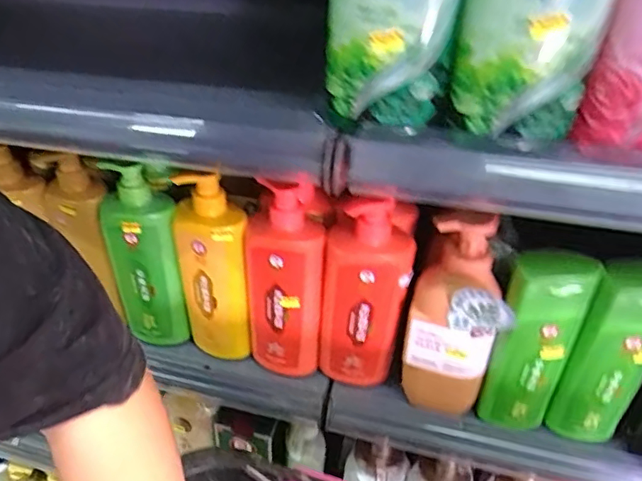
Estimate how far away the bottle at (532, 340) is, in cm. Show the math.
Opposite edges: (560, 249), (515, 429)
Real size ≈ 18.9 cm
Size in the image = √((560 − 515)² + (429 − 249)²) = 186 px
Focal length ≈ 540 px
Depth = focal length × real size ÷ size in the image = 540 × 18.9 ÷ 186 = 54.9 cm
